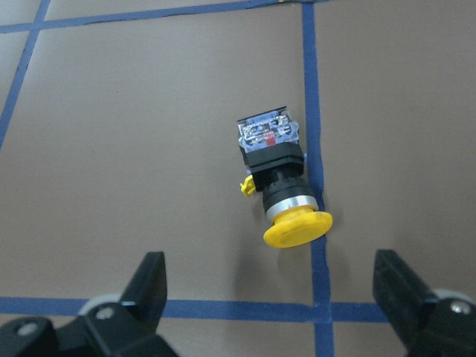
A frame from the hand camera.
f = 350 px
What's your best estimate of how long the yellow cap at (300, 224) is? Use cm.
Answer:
3.7 cm
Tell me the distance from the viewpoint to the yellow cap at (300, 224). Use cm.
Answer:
17.5 cm
